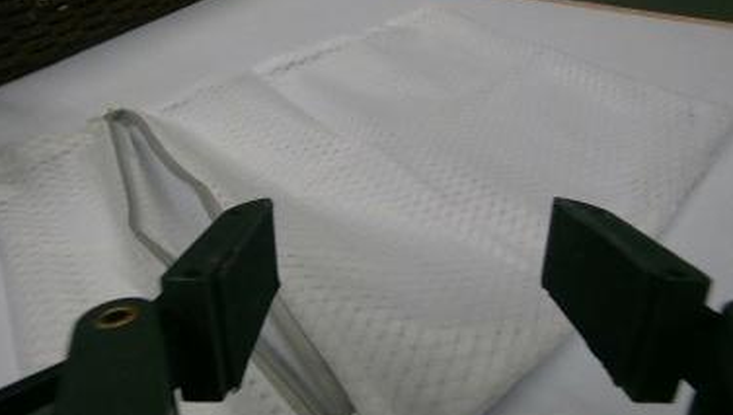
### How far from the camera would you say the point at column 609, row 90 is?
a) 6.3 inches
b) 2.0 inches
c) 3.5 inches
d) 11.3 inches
d)

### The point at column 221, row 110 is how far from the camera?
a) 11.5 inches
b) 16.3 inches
a)

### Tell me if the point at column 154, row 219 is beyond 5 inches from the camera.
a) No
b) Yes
b)

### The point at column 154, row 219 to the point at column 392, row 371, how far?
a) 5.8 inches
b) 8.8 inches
a)

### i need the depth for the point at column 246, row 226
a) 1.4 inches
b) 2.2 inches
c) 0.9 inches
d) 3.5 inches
d)

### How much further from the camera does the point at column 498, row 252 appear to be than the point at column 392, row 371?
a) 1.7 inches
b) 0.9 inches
a)

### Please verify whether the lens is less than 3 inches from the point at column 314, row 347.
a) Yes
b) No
b)

